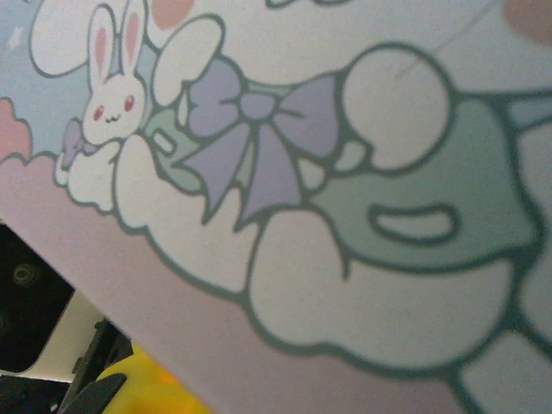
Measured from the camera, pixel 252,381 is 5.5 cm away.
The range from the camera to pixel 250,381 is 5.5 cm.
